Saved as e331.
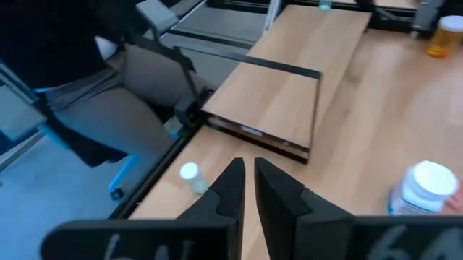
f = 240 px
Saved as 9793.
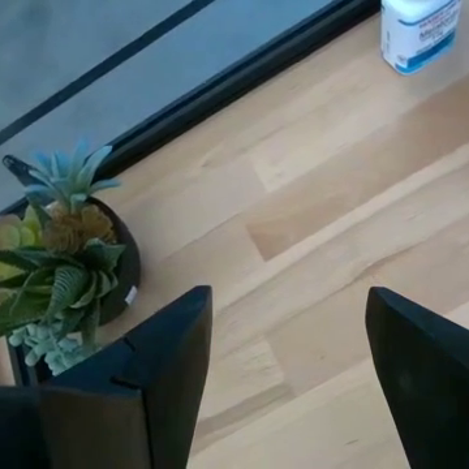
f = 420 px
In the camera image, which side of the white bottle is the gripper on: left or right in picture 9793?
left
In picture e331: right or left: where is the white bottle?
right
